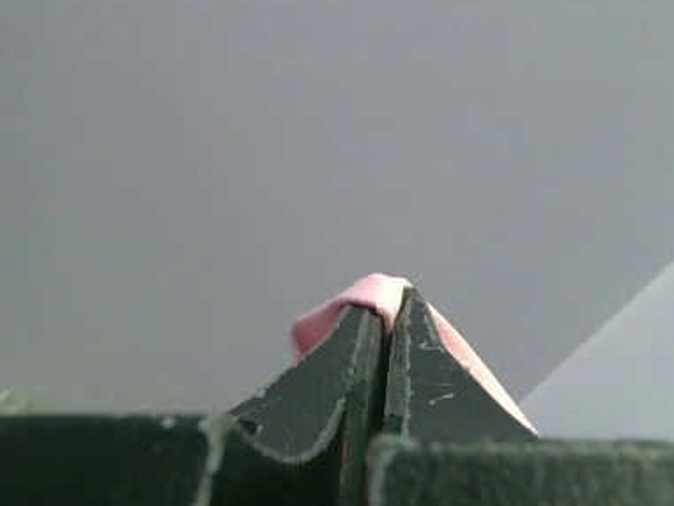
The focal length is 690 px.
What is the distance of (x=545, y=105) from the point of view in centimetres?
88.5

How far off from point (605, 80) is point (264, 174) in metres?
0.466

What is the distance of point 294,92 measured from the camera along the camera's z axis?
0.808 metres

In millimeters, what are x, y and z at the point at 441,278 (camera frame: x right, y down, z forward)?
(154, 37, 1009)

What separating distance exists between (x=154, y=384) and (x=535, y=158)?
0.607m

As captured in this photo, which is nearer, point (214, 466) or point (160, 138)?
point (214, 466)

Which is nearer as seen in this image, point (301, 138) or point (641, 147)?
point (301, 138)

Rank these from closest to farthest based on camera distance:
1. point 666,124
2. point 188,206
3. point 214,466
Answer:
point 214,466, point 188,206, point 666,124

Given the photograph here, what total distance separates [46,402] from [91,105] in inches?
16.41

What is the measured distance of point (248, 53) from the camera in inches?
30.46

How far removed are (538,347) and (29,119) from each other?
2.671 ft

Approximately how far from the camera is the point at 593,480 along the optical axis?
32 millimetres

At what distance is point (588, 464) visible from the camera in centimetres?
3.2

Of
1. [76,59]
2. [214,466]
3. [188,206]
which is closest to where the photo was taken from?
[214,466]

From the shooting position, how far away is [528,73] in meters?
0.854

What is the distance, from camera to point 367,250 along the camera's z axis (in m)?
0.952

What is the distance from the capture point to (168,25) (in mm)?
742

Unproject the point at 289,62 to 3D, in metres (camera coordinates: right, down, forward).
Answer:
(-0.053, -0.216, 0.788)

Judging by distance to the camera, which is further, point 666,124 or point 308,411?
point 666,124

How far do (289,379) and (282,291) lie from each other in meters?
0.865

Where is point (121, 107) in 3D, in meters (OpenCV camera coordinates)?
(-0.232, -0.160, 0.777)

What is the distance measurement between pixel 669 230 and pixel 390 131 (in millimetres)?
525

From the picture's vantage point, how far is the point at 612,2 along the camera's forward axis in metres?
0.821
